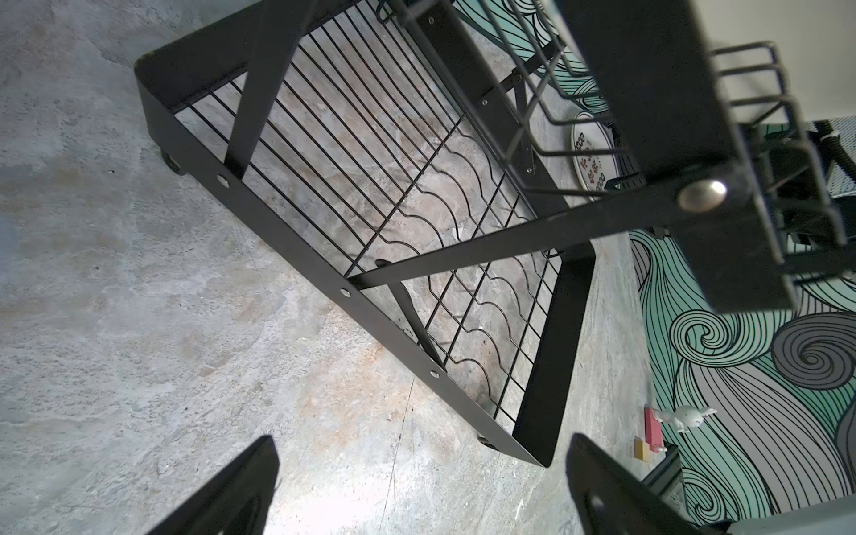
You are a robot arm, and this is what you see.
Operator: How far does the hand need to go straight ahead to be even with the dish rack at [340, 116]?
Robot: About 25.5 centimeters along the axis.
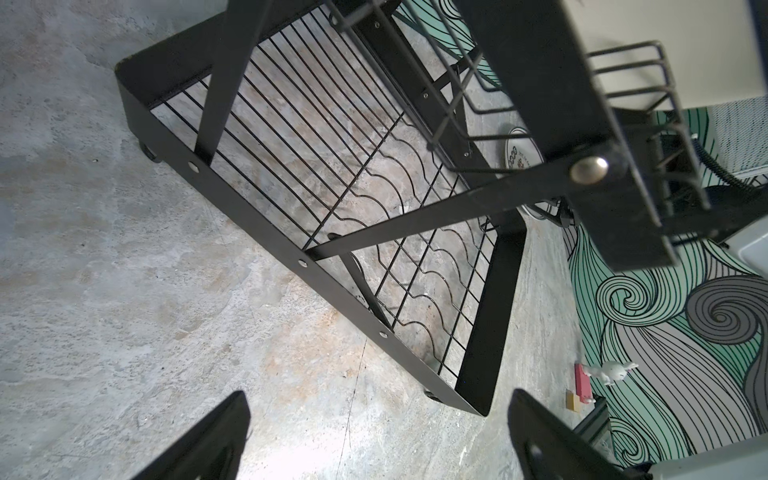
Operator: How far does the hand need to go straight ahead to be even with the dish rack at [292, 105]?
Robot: About 25.9 centimeters along the axis.
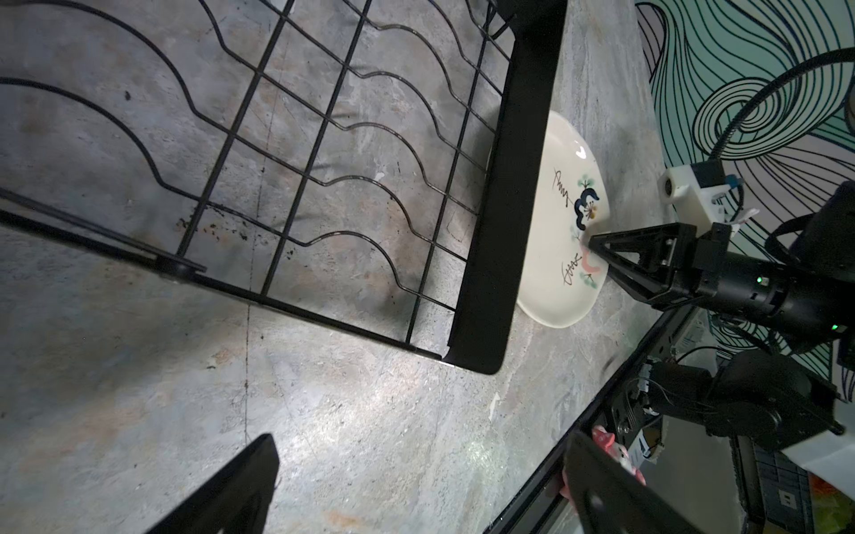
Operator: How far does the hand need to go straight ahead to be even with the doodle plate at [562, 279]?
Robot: About 22.0 centimeters along the axis.
